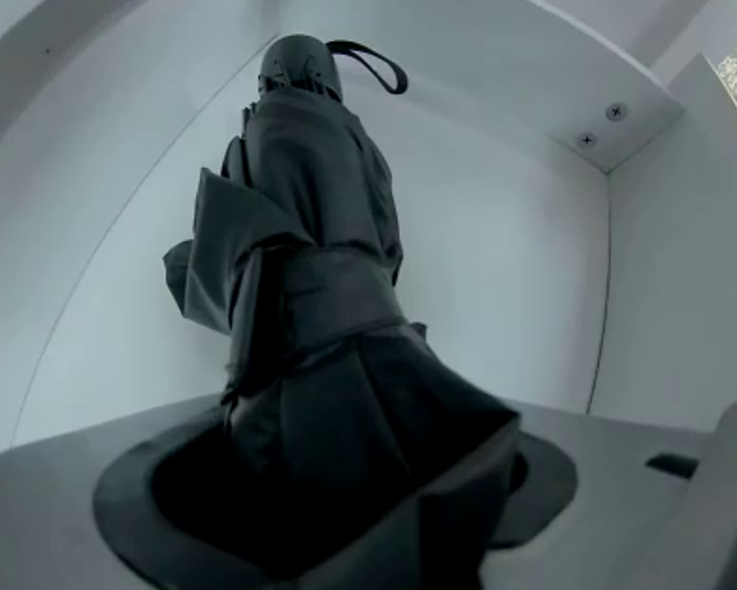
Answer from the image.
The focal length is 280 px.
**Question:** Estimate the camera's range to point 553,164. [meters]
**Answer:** 0.172 m

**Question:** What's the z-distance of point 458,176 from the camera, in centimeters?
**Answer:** 15.7 cm

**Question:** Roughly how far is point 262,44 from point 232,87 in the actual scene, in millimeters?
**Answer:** 48 mm

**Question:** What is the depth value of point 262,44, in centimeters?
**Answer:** 15.1 cm

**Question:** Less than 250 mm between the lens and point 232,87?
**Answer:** Yes

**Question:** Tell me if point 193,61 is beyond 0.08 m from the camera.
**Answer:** Yes

